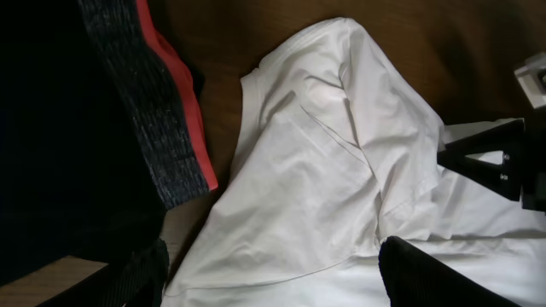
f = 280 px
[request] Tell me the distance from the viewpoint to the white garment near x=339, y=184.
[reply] about 31.3 centimeters
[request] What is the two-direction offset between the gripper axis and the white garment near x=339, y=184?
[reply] right: 7.3 centimeters, then down: 9.7 centimeters
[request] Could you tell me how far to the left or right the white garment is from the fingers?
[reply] right: 7.3 centimeters
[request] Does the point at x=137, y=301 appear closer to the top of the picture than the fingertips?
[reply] no
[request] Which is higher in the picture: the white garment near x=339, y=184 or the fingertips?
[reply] the white garment near x=339, y=184
